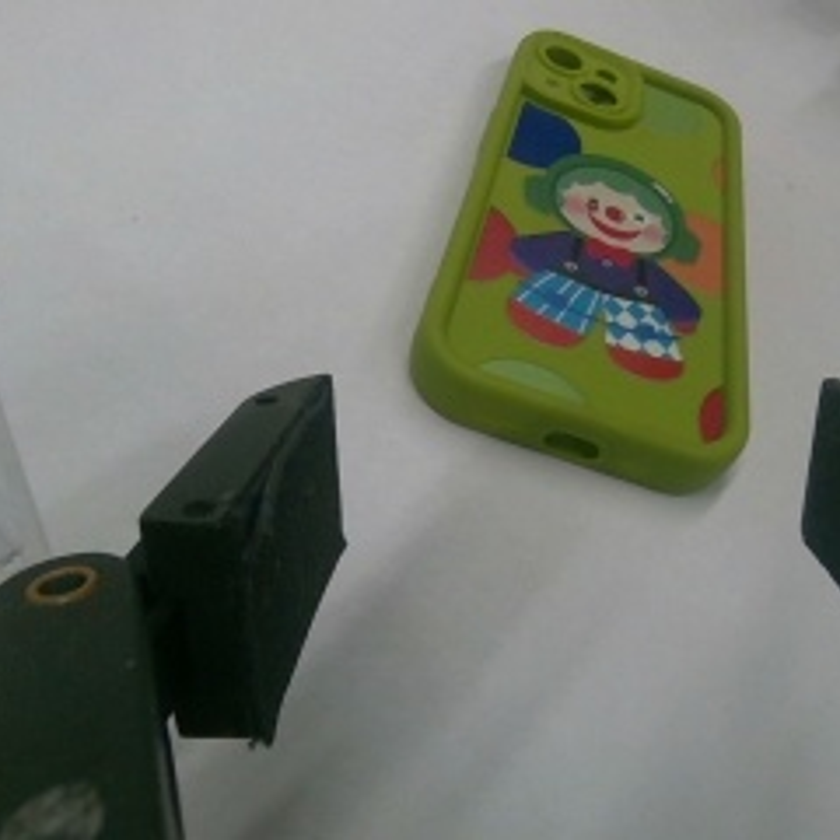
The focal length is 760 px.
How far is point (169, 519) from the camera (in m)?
0.067
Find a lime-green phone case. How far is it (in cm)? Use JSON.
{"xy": [575, 358], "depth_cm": 16.6}
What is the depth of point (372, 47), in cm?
23.3
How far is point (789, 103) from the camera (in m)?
0.288
